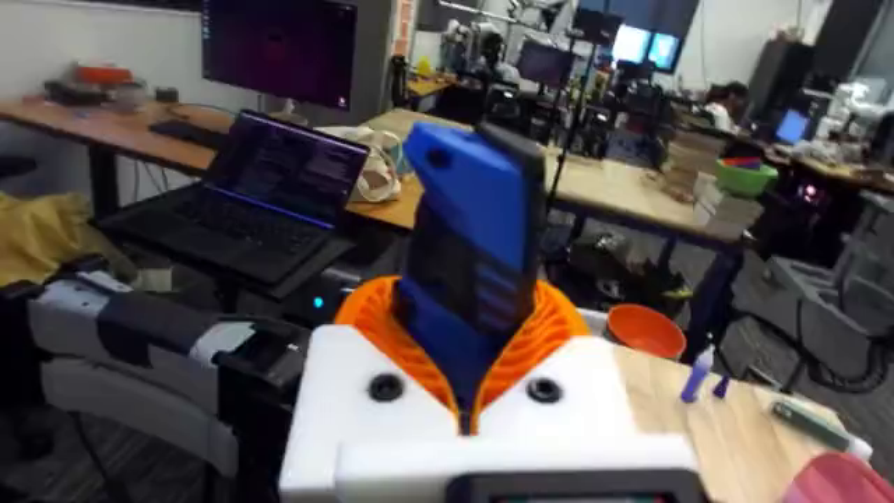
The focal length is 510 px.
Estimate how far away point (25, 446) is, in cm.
135.0
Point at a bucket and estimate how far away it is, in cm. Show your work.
Position in the image: (640, 327)
Opposite edges: (607, 317), (685, 343)
Size in pixels = √((685 − 607)² + (343 − 317)²) = 82 px
Real size ≈ 14.8 cm
Distance = focal length × real size / size in pixels = 510 × 14.8 / 82 = 92.0 cm
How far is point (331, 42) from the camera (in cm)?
166.8
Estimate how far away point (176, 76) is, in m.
2.195
